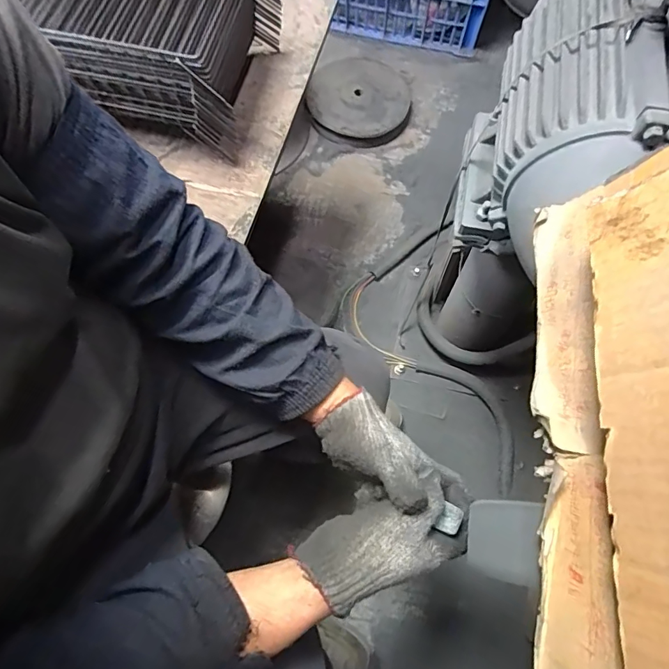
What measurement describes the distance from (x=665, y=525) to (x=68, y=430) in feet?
1.194

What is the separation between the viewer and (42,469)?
31.1cm

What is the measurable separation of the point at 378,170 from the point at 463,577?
1008 millimetres

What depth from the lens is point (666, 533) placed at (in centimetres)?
18.5

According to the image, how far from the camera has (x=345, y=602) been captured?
33.6cm

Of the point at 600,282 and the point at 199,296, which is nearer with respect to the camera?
the point at 600,282

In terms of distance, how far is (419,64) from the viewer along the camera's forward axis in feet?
4.631

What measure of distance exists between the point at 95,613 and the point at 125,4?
709 millimetres

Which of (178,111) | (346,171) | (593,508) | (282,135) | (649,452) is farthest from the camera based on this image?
(346,171)

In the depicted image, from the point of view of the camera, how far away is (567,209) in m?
0.322

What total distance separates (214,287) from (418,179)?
3.130 ft

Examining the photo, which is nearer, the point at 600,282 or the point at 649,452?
the point at 649,452

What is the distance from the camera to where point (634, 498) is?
201 mm

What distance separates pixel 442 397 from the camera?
3.220 ft

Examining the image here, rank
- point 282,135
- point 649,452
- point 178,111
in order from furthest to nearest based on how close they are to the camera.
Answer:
1. point 282,135
2. point 178,111
3. point 649,452

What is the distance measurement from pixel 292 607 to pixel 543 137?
45.6cm

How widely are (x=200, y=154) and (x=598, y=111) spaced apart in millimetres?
468

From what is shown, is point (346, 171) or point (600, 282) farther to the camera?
point (346, 171)

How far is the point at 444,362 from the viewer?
99.4 cm

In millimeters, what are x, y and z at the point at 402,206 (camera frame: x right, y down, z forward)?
(186, -339, 1206)

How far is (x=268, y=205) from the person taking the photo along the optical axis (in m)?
1.197

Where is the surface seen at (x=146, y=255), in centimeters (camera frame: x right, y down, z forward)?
(-14.4, -6.0, 36.6)

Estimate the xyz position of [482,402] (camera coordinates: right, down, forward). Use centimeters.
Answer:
(32.9, 15.2, 96.9)
